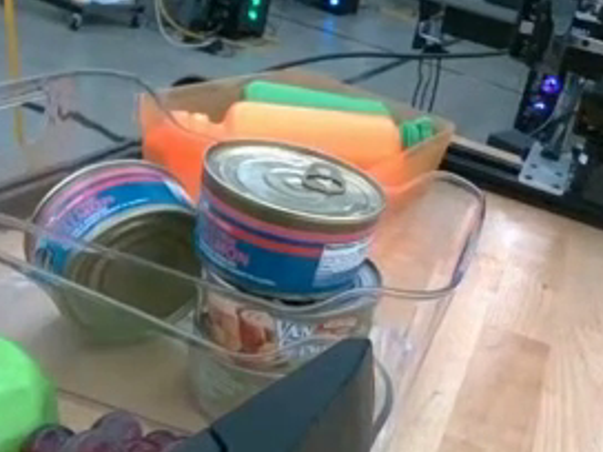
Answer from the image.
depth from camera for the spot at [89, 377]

Roughly 37.0 cm.

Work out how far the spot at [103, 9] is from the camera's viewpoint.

Roughly 441.6 cm.

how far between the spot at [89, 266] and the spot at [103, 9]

Roughly 436.2 cm.

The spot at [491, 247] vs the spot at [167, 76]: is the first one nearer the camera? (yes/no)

Yes.

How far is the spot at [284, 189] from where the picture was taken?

Roughly 33.1 cm.

